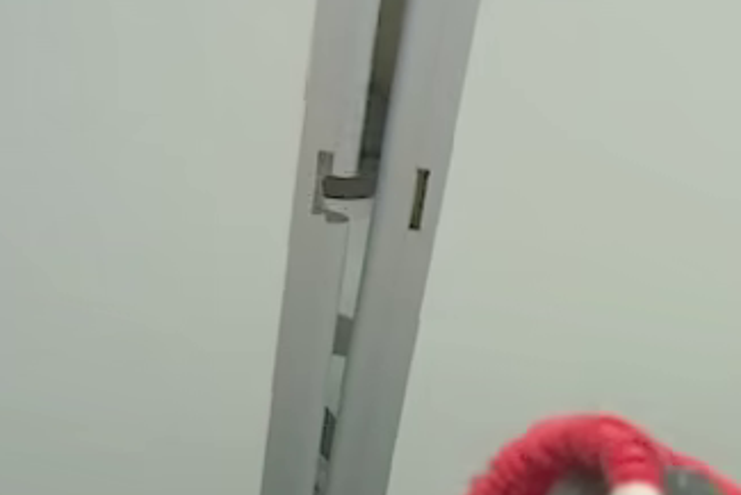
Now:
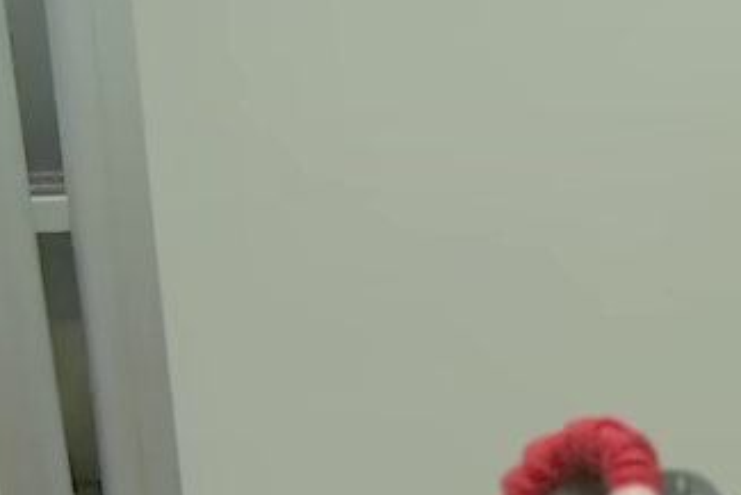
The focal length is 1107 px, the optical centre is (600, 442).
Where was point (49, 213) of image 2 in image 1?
out of view
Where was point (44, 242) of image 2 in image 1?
out of view
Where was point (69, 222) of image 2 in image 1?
out of view
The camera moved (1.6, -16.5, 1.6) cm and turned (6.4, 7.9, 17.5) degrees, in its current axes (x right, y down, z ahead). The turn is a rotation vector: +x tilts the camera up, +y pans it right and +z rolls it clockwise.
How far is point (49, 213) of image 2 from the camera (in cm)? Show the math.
In image 1: out of view, so can't triangulate
Estimated depth ≈ 52.3 cm
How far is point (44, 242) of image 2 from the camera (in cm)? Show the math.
In image 1: out of view, so can't triangulate
Estimated depth ≈ 52.6 cm
